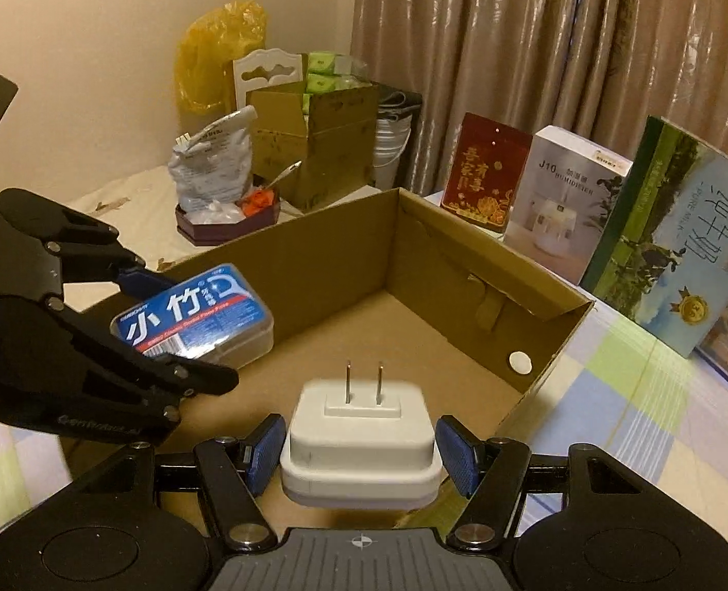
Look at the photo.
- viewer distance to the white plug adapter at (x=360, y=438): 4.5in
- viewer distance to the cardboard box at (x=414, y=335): 15.4in
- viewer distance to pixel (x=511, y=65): 48.1in
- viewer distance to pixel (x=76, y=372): 3.9in
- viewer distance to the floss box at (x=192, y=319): 7.4in
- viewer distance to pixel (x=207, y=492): 2.6in
